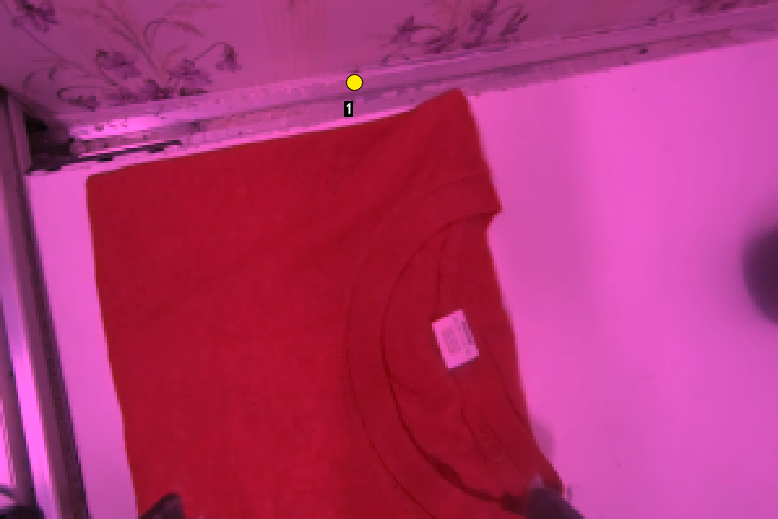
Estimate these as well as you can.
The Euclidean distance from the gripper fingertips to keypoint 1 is 27.4 centimetres.
